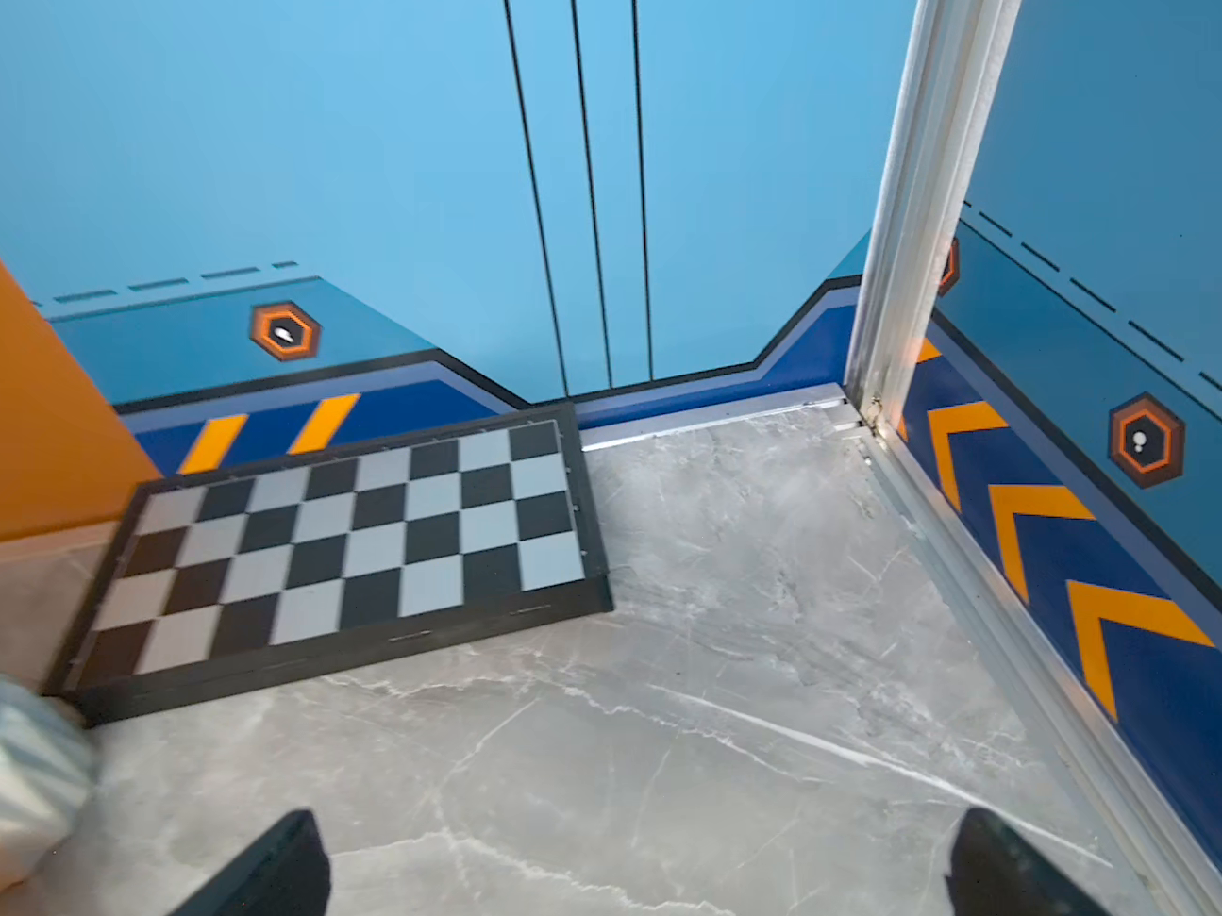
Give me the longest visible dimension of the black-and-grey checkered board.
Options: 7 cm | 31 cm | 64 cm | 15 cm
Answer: 31 cm
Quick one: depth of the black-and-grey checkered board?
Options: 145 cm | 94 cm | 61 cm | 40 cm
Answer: 40 cm
